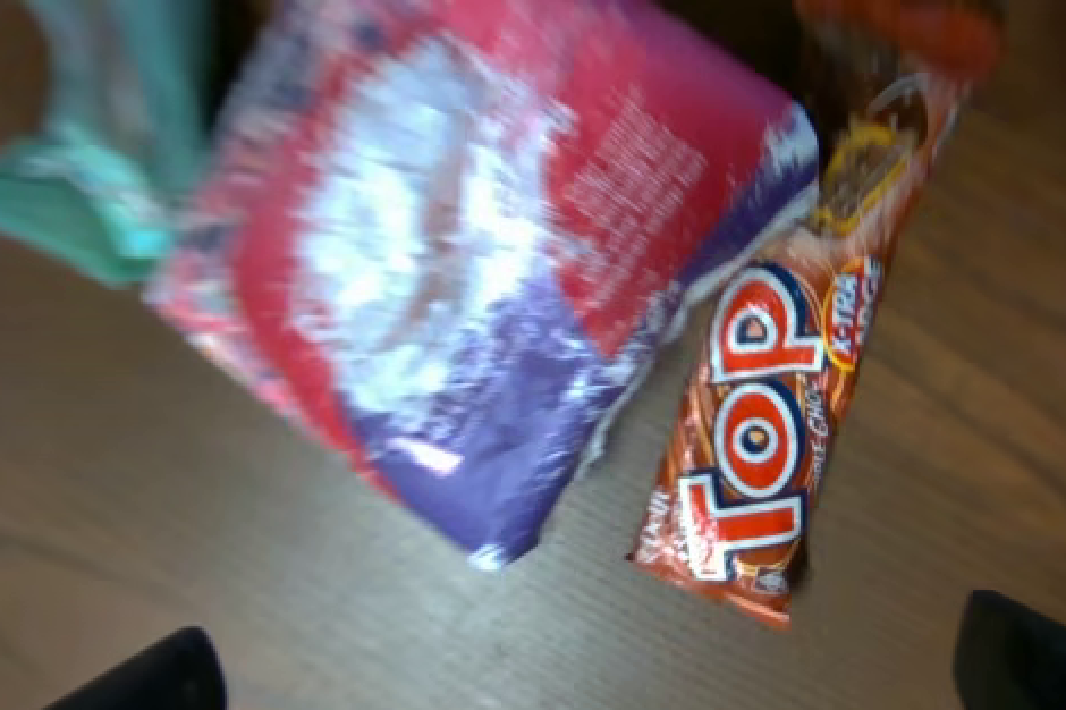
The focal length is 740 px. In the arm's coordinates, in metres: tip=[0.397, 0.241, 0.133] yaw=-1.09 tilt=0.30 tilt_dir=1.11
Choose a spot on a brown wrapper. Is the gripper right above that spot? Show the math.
Brown wrapper: at (894, 69)
Going straight down, the gripper lands at: (650, 436)
Offset right in the picture ≈ 0.059 m
Offset up in the picture ≈ 0.099 m
Picture right, in the arm's axes = (cos(yaw), sin(yaw)) = (cos(-1.09), sin(-1.09)) = (0.462, -0.887)
Picture up, in the arm's axes = (-sin(yaw), cos(yaw)) = (0.887, 0.462)
Move = offset right × picture right + offset up × picture up = 0.059 × (0.462, -0.887) + 0.099 × (0.887, 0.462) = (0.115, -0.007) m
Goal = tip + move = (0.397, 0.241) + (0.115, -0.007) = (0.512, 0.234) m
Length of the move = √(0.115² + (-0.007)²) = 0.115 m
Lined up (within 0.02 m)? 0.115 ≥ 0.02, so no
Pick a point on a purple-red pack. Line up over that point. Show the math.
Purple-red pack: at (511, 166)
Going straight down, the gripper lands at: (650, 436)
Offset right in the picture ≈ -0.026 m
Offset up in the picture ≈ 0.072 m
Picture right, in the arm's axes = (cos(yaw), sin(yaw)) = (cos(-1.09), sin(-1.09)) = (0.462, -0.887)
Picture up, in the arm's axes = (-sin(yaw), cos(yaw)) = (0.887, 0.462)
Move = offset right × picture right + offset up × picture up = -0.026 × (0.462, -0.887) + 0.072 × (0.887, 0.462) = (0.052, 0.056) m
Goal = tip + move = (0.397, 0.241) + (0.052, 0.056) = (0.449, 0.297) m
Length of the move = √(0.052² + 0.056²) = 0.076 m
Already lined up (within 0.02 m)? 0.076 ≥ 0.02, so no
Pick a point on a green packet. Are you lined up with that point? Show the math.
Green packet: at (82, 191)
Going straight down, the gripper lands at: (650, 436)
Offset right in the picture ≈ -0.157 m
Offset up in the picture ≈ 0.073 m
Picture right, in the arm's axes = (cos(yaw), sin(yaw)) = (cos(-1.09), sin(-1.09)) = (0.462, -0.887)
Picture up, in the arm's axes = (-sin(yaw), cos(yaw)) = (0.887, 0.462)
Move = offset right × picture right + offset up × picture up = -0.157 × (0.462, -0.887) + 0.073 × (0.887, 0.462) = (-0.008, 0.173) m
Goal = tip + move = (0.397, 0.241) + (-0.008, 0.173) = (0.389, 0.414) m
Length of the move = √((-0.008)² + 0.173²) = 0.173 m
Lined up (within 0.02 m)? 0.173 ≥ 0.02, so no
